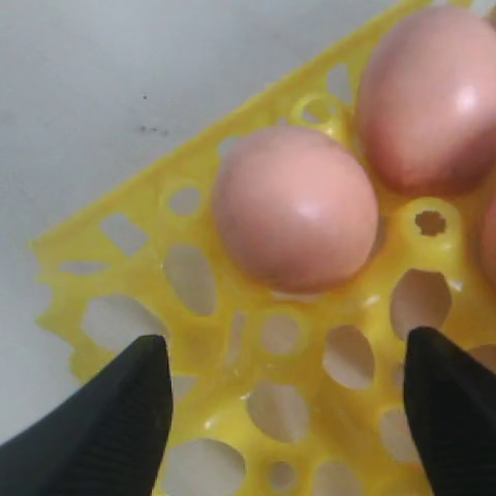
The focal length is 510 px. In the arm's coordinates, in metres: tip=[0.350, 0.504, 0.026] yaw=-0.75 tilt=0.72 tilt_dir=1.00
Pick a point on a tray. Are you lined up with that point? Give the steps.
Tray: at (260, 414)
Spot straight below the gripper: (304, 382)
Error right in the picture ≈ -0.013 m
Error up in the picture ≈ -0.011 m
Picture right, in the arm's axes = (cos(yaw), sin(yaw)) = (cos(-0.75), sin(-0.75)) = (0.732, -0.682)
Picture up, in the arm's axes = (-sin(yaw), cos(yaw)) = (0.682, 0.732)
Move = error right × picture right + error up × picture up = -0.013 × (0.732, -0.682) + (-0.011) × (0.682, 0.732) = (-0.017, 0.001) m
Goal = tip + move = (0.350, 0.504) + (-0.017, 0.001) = (0.333, 0.505) m
Distance to move = √((-0.017)² + 0.001²) = 0.017 m
Lined up (within 0.02 m)? 0.017 < 0.02, so yes
